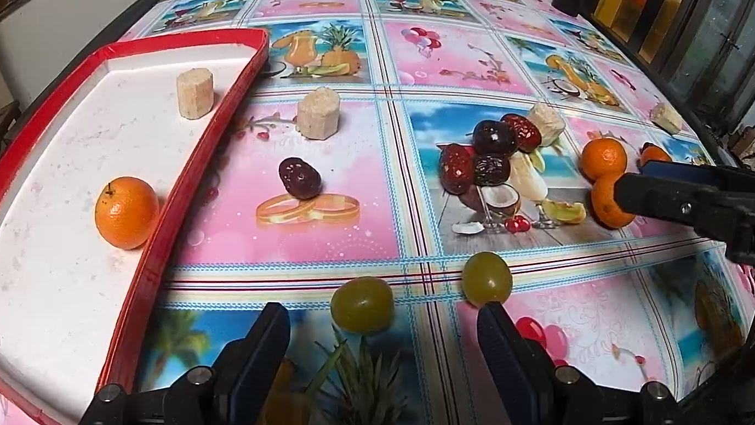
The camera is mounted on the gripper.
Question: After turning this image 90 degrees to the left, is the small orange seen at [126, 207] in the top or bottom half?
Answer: Bottom

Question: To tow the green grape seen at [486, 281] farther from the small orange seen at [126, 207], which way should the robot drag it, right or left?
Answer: Right

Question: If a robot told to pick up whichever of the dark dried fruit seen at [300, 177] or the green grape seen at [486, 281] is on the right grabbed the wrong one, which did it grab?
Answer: The dark dried fruit

